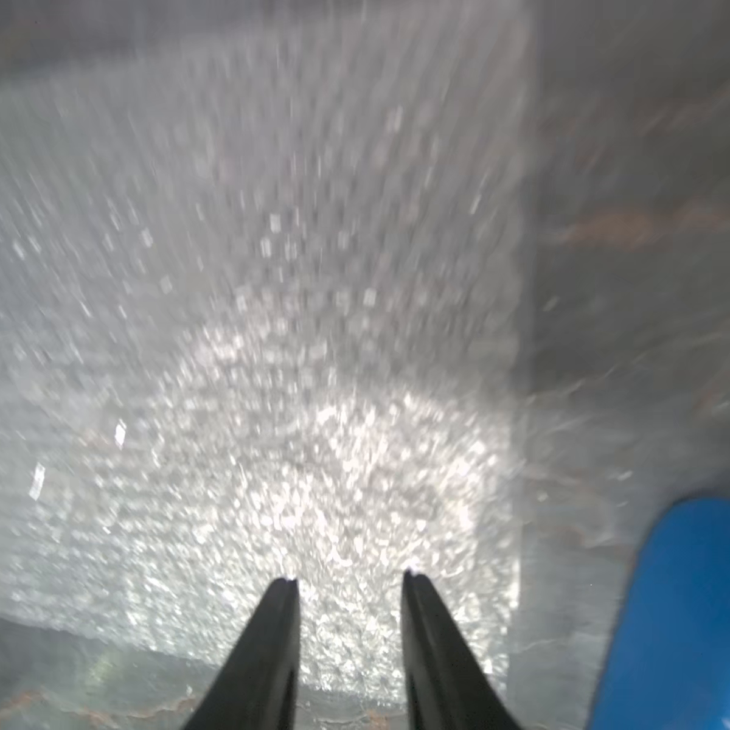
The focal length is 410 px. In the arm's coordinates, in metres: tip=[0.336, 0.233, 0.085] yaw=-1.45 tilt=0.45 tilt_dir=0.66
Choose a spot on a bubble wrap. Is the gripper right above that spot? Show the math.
Bubble wrap: at (213, 232)
Going straight down, the gripper lands at: (395, 482)
Gap right in the picture ~ -0.078 m
Gap up in the picture ~ 0.095 m
Picture right, in the arm's axes = (cos(yaw), sin(yaw)) = (cos(-1.45), sin(-1.45)) = (0.121, -0.993)
Picture up, in the arm's axes = (-sin(yaw), cos(yaw)) = (0.993, 0.121)
Move = gap right * picture right + gap up * picture up = -0.078 * (0.121, -0.993) + 0.095 * (0.993, 0.121) = (0.085, 0.089) m
New position = tip + move = (0.336, 0.233) + (0.085, 0.089) = (0.421, 0.322) m
Length of the move = sqrt(0.085**2 + 0.089**2) = 0.123 m
Lined up (within 0.02 m)? 0.123 >= 0.02, so no
